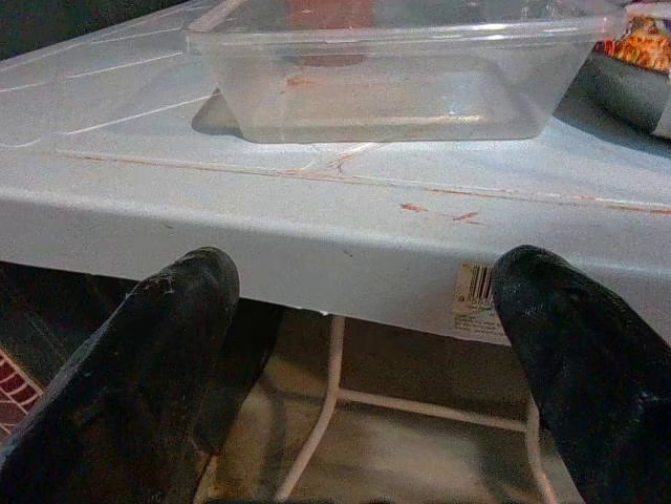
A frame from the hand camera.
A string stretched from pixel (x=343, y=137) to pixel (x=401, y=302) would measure 88mm.
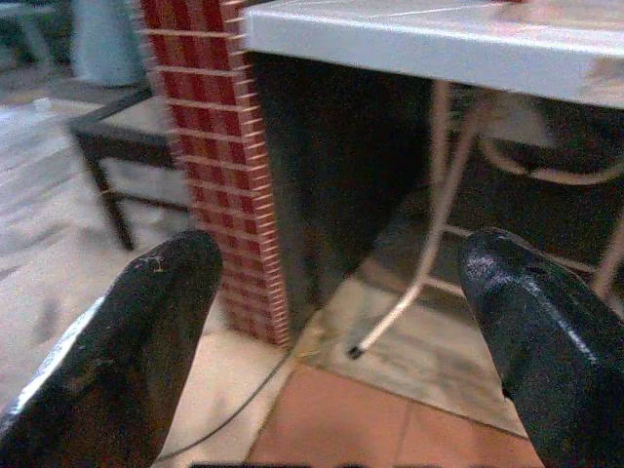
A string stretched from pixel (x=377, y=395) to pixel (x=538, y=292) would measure 882mm.
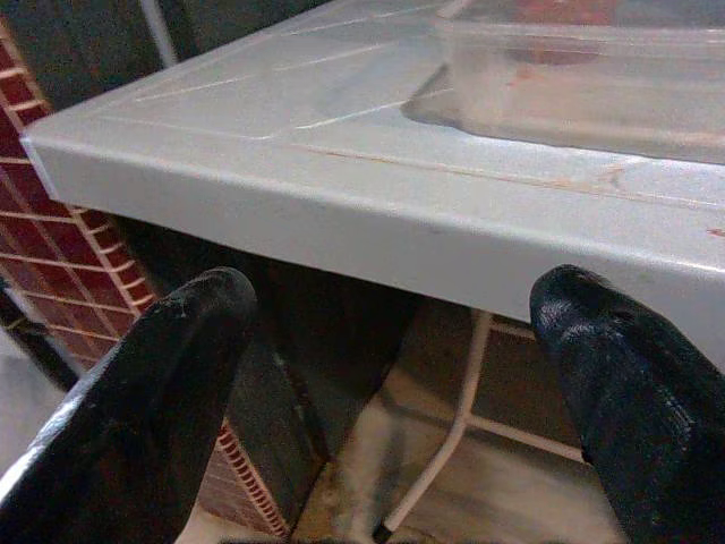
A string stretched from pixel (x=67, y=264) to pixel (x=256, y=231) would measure 264mm.
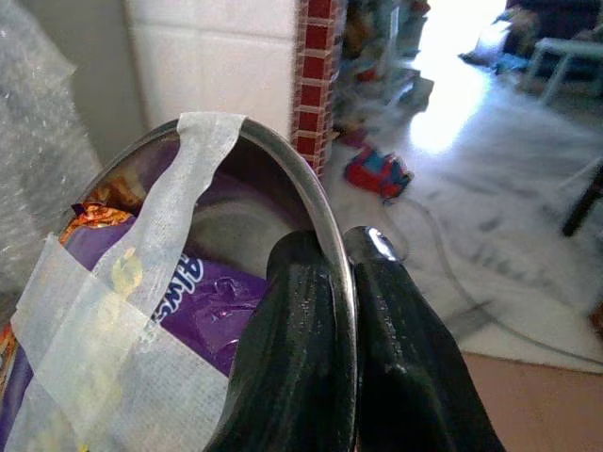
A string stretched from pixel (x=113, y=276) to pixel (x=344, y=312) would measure 80mm.
